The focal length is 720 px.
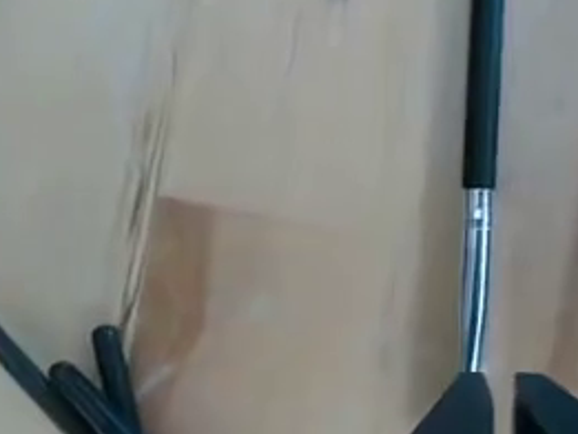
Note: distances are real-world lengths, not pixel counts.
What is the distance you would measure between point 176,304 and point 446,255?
5.4cm

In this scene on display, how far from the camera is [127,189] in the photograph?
0.150 metres

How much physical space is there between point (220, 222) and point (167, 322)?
0.87 inches

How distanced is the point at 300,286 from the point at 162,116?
0.139ft

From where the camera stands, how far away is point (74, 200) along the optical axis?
0.152 meters

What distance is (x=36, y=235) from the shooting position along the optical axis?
0.153 m

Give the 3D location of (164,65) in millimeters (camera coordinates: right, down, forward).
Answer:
(-23, -29, 149)

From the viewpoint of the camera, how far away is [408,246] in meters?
0.137

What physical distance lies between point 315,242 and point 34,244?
0.055 m

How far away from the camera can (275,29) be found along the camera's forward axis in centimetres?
14.5

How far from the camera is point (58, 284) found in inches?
5.98

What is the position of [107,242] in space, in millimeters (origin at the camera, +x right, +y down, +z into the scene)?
(-34, 5, 150)

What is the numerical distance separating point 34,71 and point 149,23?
25mm

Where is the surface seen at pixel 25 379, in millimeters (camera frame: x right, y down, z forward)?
(-49, 31, 146)

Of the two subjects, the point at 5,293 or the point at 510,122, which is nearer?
the point at 510,122

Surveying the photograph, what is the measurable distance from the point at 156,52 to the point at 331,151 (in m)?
0.039

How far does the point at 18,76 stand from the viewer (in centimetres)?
15.5

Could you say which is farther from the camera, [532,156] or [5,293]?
[5,293]

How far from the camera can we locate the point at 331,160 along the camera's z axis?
14.1 cm

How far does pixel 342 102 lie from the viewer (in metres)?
0.141
